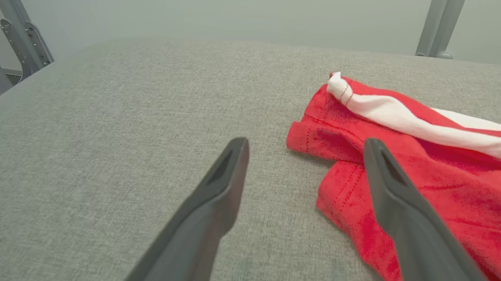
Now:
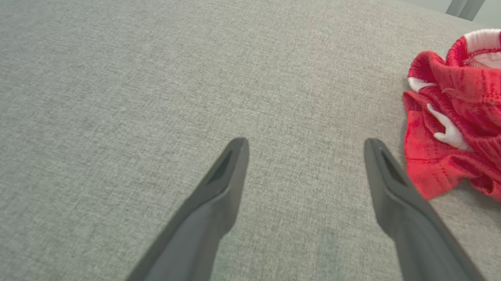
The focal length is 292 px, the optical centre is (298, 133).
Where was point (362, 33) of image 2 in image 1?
hidden
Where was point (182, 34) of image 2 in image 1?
[116, 171]
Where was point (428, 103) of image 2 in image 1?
hidden
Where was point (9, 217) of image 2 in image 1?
out of view
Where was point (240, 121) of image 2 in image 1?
out of view
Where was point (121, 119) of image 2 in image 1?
out of view
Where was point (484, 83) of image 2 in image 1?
moved
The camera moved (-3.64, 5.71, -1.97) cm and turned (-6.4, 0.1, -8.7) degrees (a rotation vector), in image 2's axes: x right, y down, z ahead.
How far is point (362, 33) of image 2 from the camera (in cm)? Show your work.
Match in image 1: hidden, so can't triangulate
Estimated depth ≈ 25.2 cm
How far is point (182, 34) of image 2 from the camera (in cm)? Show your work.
Match in image 1: (116, 171)
Lens distortion: small
Without the rotation = (116, 171) rotated by (6.4, -0.1, 8.7) degrees = (115, 110)
Disparity in y = 110 - 34 = 76 px
Pixels from centre = 110 - 133 = -23 px
Depth = (focal length × move down - pixels from centre × move ahead) / disparity = (292 × 5.71 - (-23) × (-1.97)) / 76 = (1667.32 - 45.31) / 76 = 1622.01 / 76 = 21.3 cm
